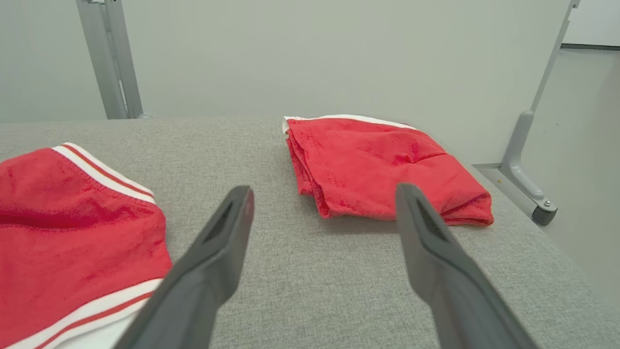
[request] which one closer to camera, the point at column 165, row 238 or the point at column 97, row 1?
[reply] The point at column 165, row 238
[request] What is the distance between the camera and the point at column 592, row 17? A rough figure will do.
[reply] Approx. 2834mm
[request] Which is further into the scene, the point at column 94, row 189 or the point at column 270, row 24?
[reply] The point at column 270, row 24
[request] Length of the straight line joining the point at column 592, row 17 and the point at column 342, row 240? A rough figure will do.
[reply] Approx. 3707mm
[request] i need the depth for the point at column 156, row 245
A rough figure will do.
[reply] Approx. 249mm
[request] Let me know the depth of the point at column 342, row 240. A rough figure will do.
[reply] Approx. 285mm
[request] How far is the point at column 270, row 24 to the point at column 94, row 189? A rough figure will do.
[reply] Approx. 519mm
